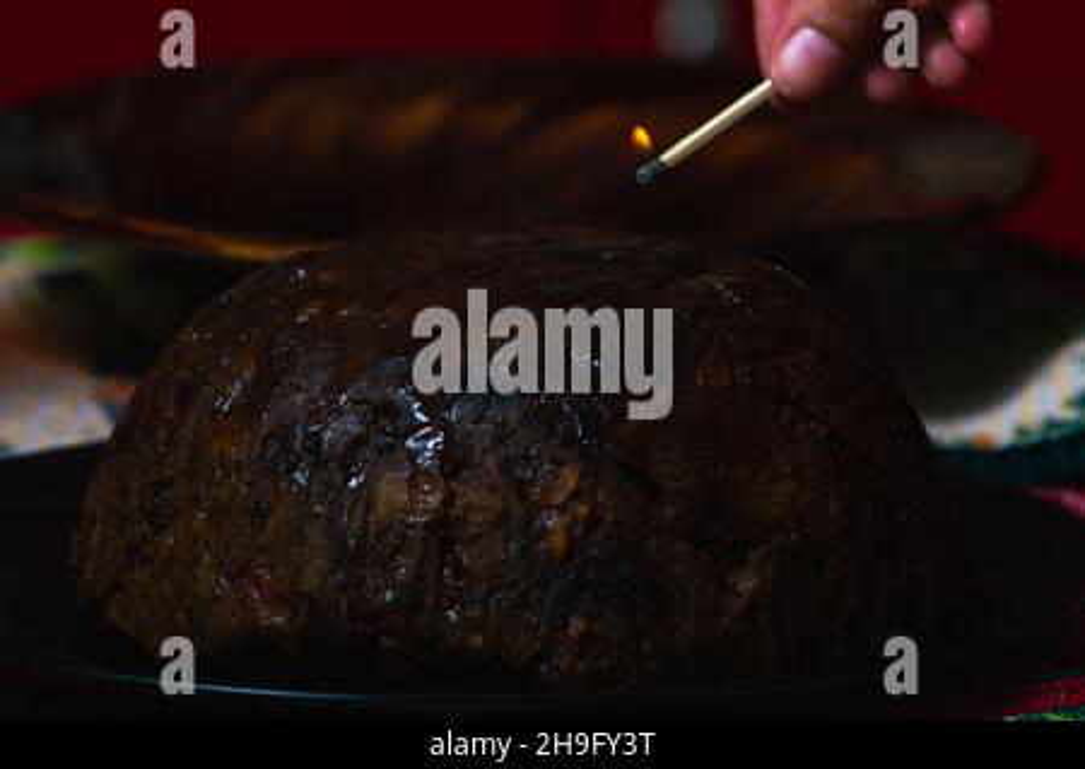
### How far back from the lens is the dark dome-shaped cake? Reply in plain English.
It's 0.606 meters away.

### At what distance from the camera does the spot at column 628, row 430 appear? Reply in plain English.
Roughly 0.607 meters.

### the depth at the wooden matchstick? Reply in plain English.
Its depth is about 0.620 meters.

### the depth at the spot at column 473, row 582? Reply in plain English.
Maybe 0.603 meters.

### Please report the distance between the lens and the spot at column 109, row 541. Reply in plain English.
Roughly 0.653 meters from the viewpoint.

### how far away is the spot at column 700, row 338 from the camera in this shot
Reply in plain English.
0.620 meters.

